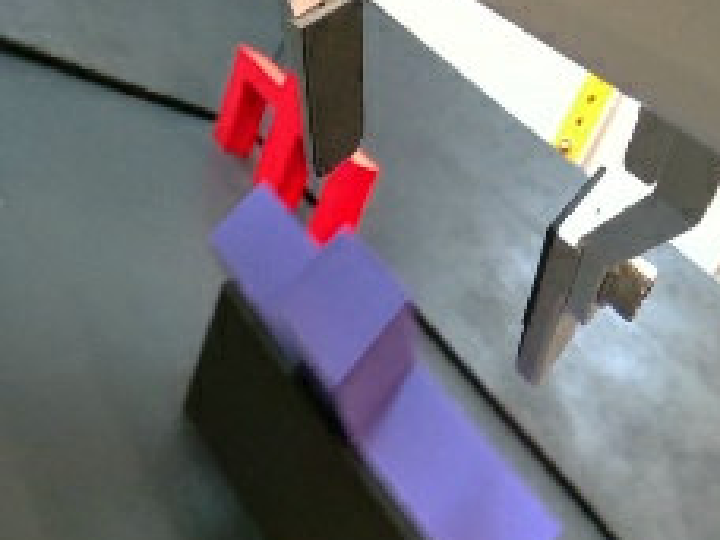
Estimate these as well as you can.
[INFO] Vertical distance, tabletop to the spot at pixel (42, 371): 0.0 centimeters
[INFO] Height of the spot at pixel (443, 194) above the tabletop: 6.9 centimeters
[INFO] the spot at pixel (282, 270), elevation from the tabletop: 6.2 centimeters
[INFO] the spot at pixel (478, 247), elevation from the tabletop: 5.9 centimeters
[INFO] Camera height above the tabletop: 14.0 centimeters
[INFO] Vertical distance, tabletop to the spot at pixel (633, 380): 6.7 centimeters
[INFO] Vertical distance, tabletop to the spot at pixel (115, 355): 0.0 centimeters
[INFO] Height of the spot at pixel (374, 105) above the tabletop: 8.1 centimeters
